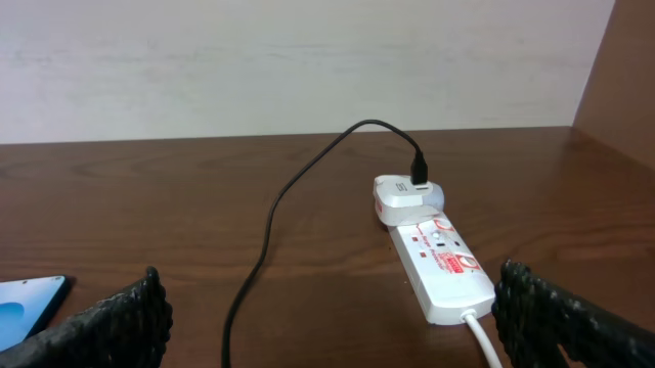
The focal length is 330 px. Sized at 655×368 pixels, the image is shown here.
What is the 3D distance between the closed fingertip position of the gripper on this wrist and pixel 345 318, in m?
0.204

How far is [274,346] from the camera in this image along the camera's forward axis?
259mm

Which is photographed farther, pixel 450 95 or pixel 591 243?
pixel 450 95

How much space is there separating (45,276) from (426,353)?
0.359 meters

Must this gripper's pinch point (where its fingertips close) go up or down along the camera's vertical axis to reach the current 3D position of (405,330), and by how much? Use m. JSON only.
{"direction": "down", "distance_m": 0.086}

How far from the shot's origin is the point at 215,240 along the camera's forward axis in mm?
366

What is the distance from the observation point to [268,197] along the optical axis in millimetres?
440

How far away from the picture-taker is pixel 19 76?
52.7cm

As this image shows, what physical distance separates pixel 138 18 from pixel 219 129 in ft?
0.675

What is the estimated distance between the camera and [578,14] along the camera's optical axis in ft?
1.806

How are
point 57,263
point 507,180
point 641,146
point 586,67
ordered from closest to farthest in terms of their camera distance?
point 57,263
point 507,180
point 641,146
point 586,67

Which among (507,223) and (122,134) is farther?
(122,134)

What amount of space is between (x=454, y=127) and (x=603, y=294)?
15.71 inches

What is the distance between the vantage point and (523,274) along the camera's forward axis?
0.276 feet

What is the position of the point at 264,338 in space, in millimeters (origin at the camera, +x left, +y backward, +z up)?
(48, -265, -125)

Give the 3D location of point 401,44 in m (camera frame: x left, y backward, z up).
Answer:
(-0.129, -0.554, 0.232)

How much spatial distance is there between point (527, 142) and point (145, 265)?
0.619 metres

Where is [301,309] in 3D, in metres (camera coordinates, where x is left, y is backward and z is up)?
(0.020, -0.290, -0.111)

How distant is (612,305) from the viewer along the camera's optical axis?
0.293 m

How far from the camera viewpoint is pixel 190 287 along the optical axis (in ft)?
1.015

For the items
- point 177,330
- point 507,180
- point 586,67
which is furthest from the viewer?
point 586,67

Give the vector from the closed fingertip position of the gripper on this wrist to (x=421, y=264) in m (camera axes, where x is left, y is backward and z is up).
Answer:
(-0.088, -0.207, -0.039)

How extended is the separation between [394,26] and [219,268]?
17.92 inches

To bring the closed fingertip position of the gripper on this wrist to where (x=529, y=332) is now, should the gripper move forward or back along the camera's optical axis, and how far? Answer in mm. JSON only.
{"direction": "back", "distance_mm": 18}

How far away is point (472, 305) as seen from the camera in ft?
0.875

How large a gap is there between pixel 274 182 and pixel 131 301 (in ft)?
1.295
